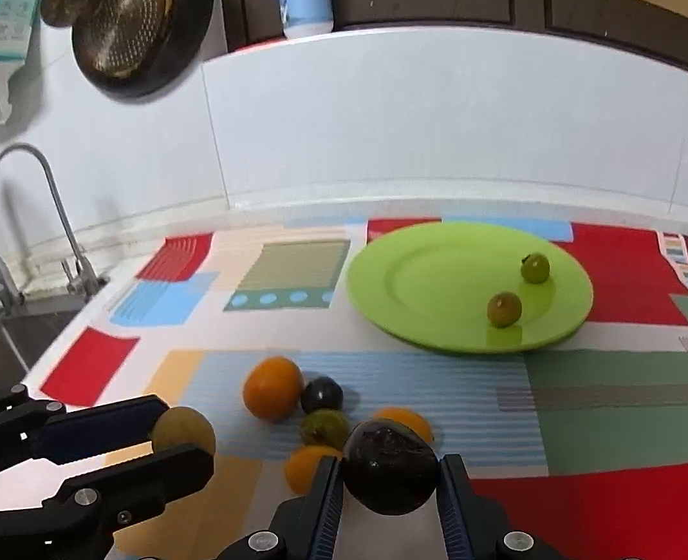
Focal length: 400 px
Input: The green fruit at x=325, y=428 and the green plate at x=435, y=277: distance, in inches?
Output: 7.9
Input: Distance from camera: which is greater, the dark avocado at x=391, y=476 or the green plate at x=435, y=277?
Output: green plate
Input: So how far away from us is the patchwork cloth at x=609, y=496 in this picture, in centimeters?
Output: 15.5
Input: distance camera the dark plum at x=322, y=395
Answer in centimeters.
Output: 22.7
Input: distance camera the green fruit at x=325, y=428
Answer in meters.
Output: 0.203
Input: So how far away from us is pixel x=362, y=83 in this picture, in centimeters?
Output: 40.9
